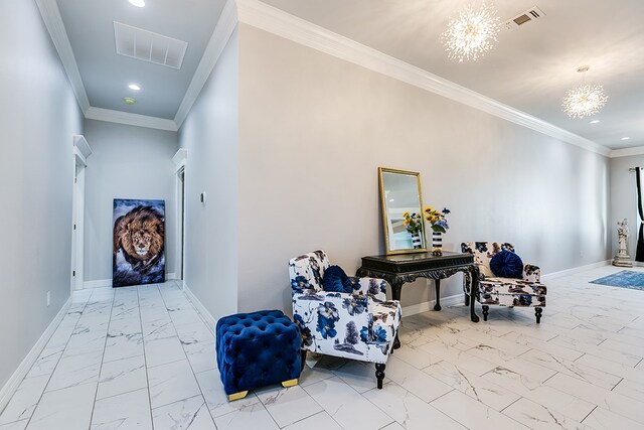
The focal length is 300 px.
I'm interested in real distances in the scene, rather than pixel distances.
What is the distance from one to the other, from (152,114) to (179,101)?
992 mm

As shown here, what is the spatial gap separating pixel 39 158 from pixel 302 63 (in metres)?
2.64

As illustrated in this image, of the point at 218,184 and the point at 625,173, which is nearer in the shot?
the point at 218,184

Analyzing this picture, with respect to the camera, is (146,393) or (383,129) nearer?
(146,393)

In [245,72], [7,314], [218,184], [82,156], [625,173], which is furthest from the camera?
[625,173]

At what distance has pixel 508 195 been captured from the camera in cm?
520

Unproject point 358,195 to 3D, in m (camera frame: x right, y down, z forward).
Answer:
(0.42, -0.22, 3.50)

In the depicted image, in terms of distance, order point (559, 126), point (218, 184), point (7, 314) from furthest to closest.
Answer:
point (559, 126)
point (218, 184)
point (7, 314)

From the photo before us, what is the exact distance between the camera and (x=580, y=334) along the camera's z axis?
10.8 ft

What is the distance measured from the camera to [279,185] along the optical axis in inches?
117

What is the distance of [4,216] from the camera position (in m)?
2.06

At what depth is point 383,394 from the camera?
2.15 m

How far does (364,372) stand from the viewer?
2.46 meters

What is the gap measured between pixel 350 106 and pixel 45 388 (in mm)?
3628

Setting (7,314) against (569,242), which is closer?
(7,314)

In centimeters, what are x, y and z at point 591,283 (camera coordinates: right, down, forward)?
(510, 130, 577)

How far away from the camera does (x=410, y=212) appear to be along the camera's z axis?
3906mm

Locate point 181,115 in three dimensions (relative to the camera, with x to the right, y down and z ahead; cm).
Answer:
(-249, -177, 541)

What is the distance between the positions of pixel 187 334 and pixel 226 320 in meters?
1.19

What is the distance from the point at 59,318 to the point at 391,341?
380 centimetres

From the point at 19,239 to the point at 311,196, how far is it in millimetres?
2378

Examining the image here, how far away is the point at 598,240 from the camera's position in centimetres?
764

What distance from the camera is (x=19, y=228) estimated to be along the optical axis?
232 cm
